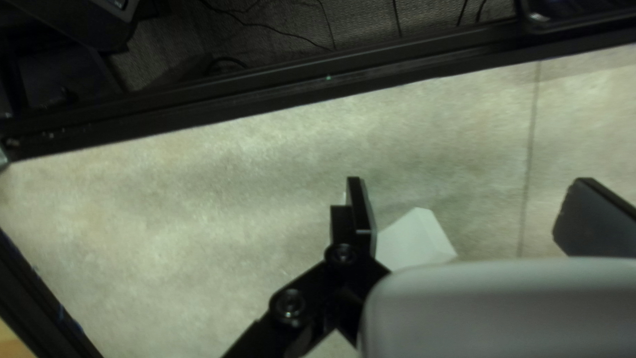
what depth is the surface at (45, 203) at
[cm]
Around 20.0 centimetres.
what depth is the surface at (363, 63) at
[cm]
Around 17.3 centimetres.
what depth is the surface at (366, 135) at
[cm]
Around 18.9 centimetres.
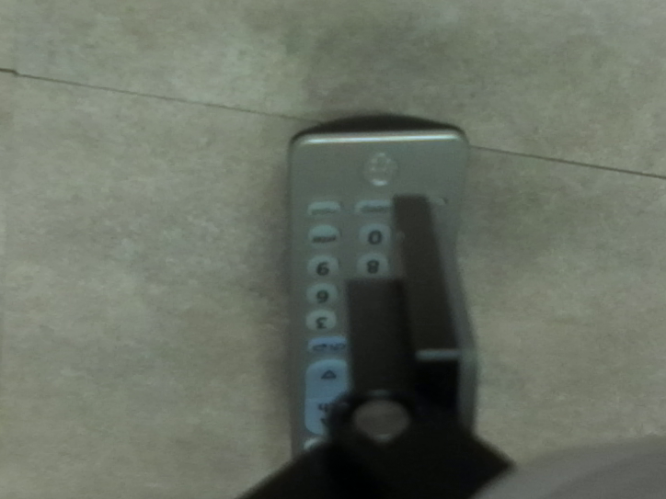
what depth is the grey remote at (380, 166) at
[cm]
Around 26.6 centimetres.
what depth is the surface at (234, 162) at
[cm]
Around 29.4 centimetres.
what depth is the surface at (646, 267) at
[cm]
Around 33.7 centimetres.
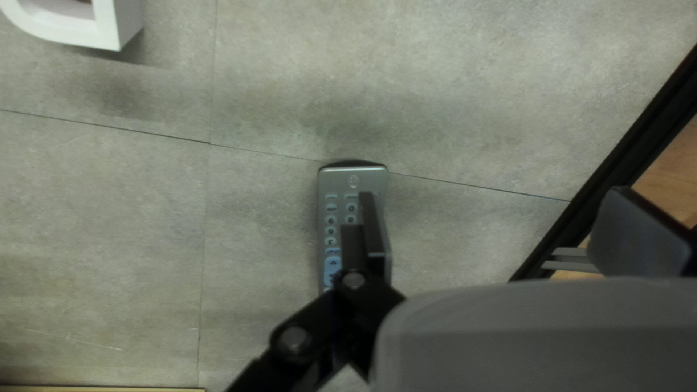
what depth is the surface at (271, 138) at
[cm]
Around 26.9 centimetres.
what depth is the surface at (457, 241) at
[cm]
Around 35.7 centimetres.
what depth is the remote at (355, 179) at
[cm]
Around 26.7 centimetres.
